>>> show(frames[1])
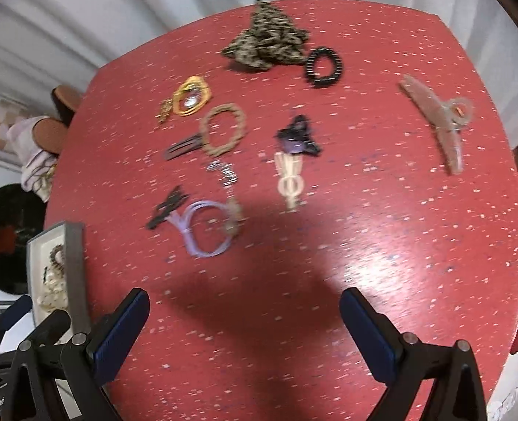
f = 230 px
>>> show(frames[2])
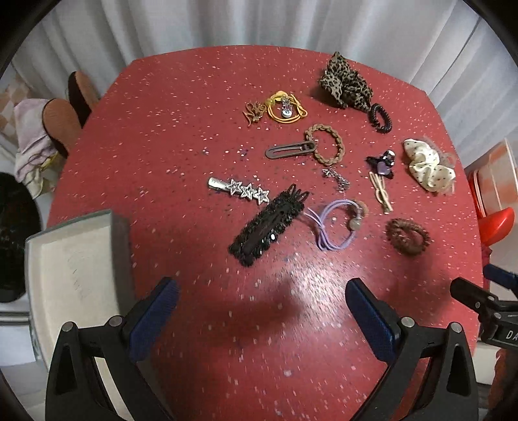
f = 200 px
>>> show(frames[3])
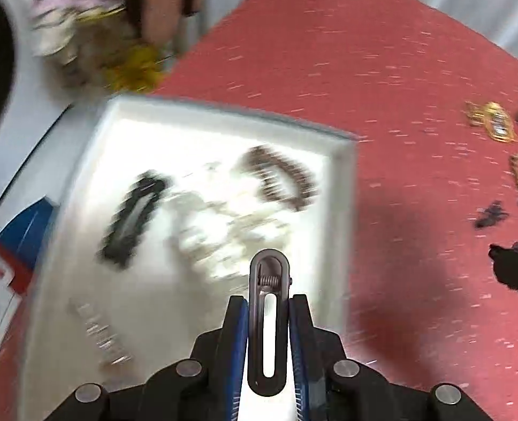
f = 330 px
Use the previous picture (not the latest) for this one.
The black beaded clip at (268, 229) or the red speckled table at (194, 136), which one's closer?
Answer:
the black beaded clip
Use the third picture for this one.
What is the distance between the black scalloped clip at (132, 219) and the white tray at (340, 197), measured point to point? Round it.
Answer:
6in
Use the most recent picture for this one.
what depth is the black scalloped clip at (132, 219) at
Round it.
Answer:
10in
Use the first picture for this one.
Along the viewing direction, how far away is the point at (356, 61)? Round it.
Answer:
8in
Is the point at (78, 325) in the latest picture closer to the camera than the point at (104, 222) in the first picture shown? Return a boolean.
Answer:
true
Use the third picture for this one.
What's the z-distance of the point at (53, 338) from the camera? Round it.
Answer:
8in
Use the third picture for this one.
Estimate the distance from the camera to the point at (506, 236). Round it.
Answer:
11in
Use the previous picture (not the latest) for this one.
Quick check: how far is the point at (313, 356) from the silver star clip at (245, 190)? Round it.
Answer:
7in
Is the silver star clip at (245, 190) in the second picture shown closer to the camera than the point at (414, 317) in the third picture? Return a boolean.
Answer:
true
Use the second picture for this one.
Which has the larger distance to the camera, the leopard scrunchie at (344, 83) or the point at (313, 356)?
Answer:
the leopard scrunchie at (344, 83)
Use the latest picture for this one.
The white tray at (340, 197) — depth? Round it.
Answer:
10in
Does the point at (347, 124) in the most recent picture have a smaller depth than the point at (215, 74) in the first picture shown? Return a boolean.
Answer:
false
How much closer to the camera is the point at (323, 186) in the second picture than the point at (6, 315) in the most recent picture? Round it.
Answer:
20in
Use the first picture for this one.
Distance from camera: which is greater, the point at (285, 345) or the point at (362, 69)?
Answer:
the point at (362, 69)
